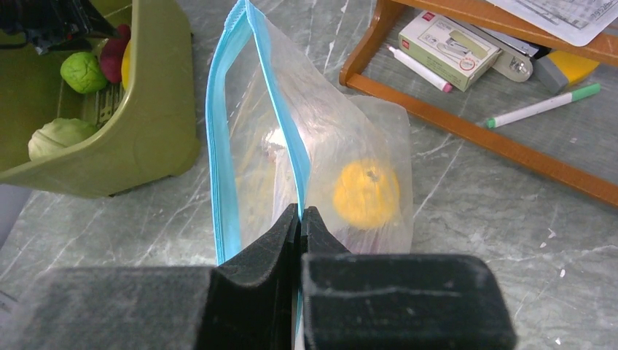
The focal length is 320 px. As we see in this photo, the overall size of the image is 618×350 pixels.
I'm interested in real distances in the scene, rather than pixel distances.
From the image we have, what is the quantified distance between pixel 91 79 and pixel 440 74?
58.3cm

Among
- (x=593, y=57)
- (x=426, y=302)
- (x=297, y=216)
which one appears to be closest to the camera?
(x=426, y=302)

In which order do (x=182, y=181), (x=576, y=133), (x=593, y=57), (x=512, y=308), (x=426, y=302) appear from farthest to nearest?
(x=182, y=181)
(x=576, y=133)
(x=512, y=308)
(x=593, y=57)
(x=426, y=302)

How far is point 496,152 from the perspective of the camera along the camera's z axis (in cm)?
36.6

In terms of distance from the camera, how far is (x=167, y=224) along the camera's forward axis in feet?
1.59

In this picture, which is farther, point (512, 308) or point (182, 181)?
point (182, 181)

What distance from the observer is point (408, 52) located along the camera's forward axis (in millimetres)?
422

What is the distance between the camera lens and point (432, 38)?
1.300 feet

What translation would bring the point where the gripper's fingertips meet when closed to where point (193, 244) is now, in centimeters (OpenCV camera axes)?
(-17.2, 8.6, 31.3)

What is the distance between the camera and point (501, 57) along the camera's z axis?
0.38 metres

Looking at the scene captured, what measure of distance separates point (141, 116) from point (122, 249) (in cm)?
24.1

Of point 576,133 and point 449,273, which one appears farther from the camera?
point 576,133

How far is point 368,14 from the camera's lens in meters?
0.51

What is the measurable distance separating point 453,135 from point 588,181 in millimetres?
146

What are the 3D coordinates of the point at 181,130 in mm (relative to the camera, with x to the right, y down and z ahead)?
(-191, -62, 452)

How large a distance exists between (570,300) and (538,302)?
0.098 ft

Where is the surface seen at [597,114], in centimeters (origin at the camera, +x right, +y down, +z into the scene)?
(33.0, -6.8, 36.4)

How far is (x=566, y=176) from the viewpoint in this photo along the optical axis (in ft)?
1.11

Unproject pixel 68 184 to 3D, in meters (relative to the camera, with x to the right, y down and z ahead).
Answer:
(-0.338, 0.016, 0.430)

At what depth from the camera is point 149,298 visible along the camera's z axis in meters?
0.03

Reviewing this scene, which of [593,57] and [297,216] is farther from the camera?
[593,57]

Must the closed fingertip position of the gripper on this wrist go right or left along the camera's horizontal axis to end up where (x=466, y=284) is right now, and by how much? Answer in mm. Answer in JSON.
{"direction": "right", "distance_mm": 22}

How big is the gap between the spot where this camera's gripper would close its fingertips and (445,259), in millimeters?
116

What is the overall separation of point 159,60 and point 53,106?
0.906 ft

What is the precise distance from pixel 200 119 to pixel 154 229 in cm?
18.9

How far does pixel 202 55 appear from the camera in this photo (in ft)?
1.91

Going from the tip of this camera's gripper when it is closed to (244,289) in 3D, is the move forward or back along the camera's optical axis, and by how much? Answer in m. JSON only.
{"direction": "back", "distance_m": 0.104}
